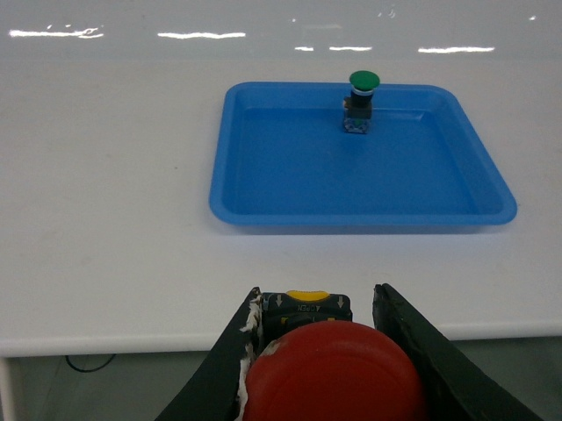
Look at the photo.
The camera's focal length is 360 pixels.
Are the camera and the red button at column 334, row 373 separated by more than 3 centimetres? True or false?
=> True.
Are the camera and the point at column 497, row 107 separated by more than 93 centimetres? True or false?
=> False.
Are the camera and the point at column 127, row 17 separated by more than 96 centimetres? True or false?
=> False.
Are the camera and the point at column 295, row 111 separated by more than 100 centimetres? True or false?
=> False.
